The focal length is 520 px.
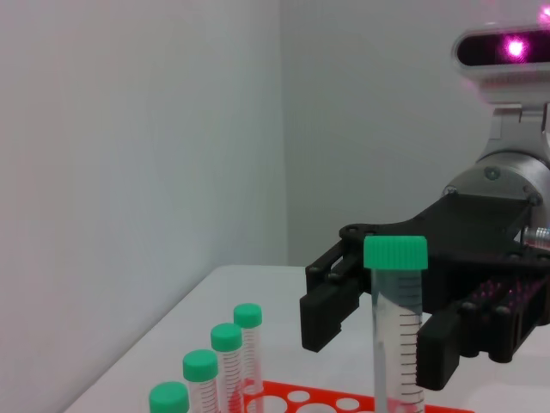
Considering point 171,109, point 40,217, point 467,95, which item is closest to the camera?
point 40,217

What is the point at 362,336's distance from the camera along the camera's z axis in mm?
568

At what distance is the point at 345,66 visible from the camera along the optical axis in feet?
3.240

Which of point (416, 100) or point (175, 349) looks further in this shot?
point (416, 100)

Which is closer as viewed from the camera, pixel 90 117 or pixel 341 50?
pixel 90 117

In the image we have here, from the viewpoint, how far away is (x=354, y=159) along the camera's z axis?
103.3 cm

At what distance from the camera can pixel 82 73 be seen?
49.2 centimetres

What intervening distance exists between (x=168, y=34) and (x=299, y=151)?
47.7 centimetres

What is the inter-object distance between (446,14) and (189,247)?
60.4 centimetres

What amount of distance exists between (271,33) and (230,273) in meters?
0.460

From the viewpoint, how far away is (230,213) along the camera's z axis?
836mm

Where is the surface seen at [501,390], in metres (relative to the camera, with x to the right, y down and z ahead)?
(0.205, 0.160, 0.467)

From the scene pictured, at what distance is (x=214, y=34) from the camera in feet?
2.438

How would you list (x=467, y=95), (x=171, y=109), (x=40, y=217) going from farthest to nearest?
(x=467, y=95) > (x=171, y=109) > (x=40, y=217)

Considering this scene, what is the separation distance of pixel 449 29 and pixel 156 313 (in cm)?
68.9

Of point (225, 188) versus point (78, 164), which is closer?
point (78, 164)

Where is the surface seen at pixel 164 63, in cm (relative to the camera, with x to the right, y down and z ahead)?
(-12.4, -17.3, 62.5)

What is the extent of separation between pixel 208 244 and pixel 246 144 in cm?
20.3

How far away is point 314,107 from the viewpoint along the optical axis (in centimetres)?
102.7

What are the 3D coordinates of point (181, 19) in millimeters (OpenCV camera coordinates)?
(-109, -236, 658)

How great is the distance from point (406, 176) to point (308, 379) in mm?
607

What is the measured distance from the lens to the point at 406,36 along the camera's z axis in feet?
3.095

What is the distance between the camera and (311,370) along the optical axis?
1.672 feet
